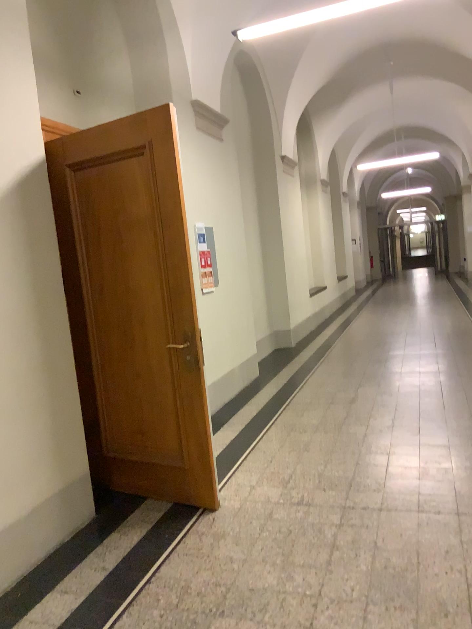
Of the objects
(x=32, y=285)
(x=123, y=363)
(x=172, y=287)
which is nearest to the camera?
(x=32, y=285)

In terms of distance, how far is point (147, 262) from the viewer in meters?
3.14

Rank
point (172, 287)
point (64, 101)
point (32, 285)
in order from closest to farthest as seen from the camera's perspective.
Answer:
point (32, 285) < point (172, 287) < point (64, 101)

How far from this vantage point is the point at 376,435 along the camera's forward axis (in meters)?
3.97

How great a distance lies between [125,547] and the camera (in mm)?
2746

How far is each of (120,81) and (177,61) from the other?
58cm

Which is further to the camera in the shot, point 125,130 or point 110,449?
point 110,449

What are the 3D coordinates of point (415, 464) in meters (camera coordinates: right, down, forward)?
(1.17, 1.02, 3.39)

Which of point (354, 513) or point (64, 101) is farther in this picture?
point (64, 101)

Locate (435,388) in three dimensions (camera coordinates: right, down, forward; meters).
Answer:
(1.90, 0.77, 4.96)

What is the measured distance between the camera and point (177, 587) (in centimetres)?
238

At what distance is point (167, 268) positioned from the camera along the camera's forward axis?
9.98ft

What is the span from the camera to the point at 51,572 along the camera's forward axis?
8.50ft

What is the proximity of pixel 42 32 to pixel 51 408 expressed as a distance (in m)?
2.57

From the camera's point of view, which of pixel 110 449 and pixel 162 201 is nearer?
pixel 162 201

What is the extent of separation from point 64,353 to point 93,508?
100 centimetres

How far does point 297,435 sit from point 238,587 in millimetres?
1887

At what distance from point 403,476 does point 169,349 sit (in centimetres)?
165

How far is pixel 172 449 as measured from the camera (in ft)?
10.7

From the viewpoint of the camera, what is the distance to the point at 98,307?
344 centimetres

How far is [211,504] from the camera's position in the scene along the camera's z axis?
3.11m

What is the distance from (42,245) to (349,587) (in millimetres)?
2312

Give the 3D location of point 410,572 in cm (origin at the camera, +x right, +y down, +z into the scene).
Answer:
(78, 117, 231)
